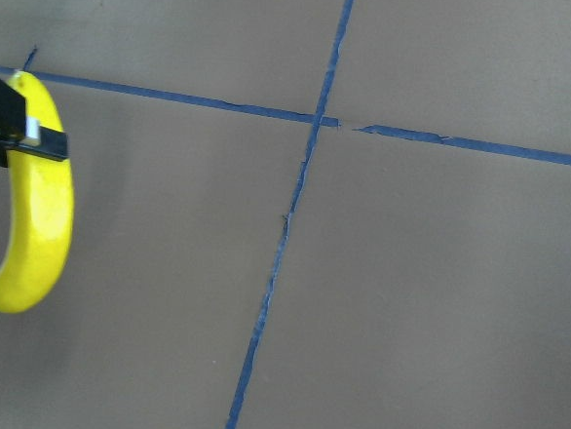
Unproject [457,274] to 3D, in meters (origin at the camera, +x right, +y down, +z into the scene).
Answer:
(0.158, 0.055, 0.411)

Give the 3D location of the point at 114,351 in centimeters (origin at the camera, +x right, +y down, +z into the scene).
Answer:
(-17.8, 14.3, 47.0)

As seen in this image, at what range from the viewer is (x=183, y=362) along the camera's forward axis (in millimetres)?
451

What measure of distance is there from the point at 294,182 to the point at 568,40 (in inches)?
11.90

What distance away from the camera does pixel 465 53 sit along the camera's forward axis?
0.459 meters

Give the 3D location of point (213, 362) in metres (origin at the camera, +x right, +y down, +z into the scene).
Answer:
(-0.071, 0.146, 0.444)

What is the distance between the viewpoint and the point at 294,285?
17.44 inches

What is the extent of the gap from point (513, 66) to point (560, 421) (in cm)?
32.7

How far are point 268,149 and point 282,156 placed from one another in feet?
0.057

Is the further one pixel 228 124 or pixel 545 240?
pixel 228 124

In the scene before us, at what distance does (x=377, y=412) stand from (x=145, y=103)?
1.366ft

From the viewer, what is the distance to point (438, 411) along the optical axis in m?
0.388

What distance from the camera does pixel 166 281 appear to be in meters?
0.476

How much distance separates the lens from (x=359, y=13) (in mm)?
497

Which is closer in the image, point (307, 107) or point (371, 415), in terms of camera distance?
point (371, 415)

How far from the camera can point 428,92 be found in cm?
45.8

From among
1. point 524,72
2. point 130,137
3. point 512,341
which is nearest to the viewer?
point 512,341

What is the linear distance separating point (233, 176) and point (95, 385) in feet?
0.849

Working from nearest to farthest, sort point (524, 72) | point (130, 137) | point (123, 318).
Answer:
1. point (524, 72)
2. point (123, 318)
3. point (130, 137)

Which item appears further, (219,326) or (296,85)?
(296,85)

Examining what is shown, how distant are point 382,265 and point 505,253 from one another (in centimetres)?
11.0

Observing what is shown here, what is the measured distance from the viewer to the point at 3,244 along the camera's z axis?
534 mm

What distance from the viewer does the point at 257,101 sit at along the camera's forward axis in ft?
1.641
